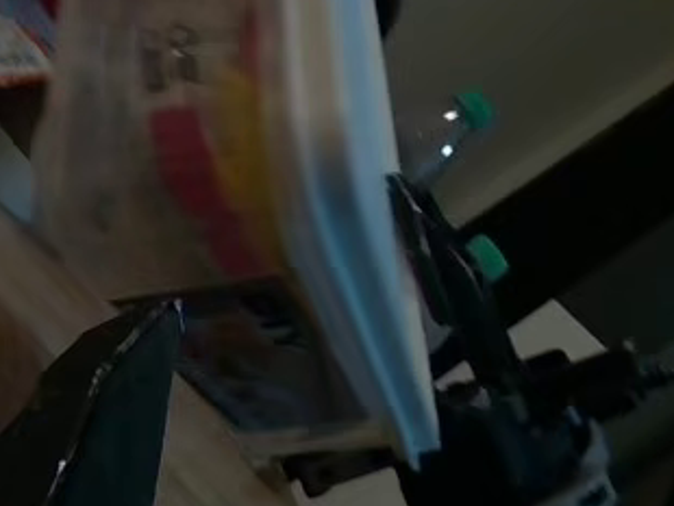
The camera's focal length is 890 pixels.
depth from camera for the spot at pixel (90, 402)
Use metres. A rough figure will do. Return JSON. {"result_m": 0.08}
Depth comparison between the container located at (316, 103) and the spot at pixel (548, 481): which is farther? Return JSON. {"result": "spot at pixel (548, 481)"}
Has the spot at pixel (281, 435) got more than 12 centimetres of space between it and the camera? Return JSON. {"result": true}
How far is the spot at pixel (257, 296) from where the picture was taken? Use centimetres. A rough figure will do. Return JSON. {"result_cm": 15}
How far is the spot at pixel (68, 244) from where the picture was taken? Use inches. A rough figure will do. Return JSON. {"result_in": 6}
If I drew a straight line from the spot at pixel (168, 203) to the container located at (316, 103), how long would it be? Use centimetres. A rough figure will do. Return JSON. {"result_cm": 3}
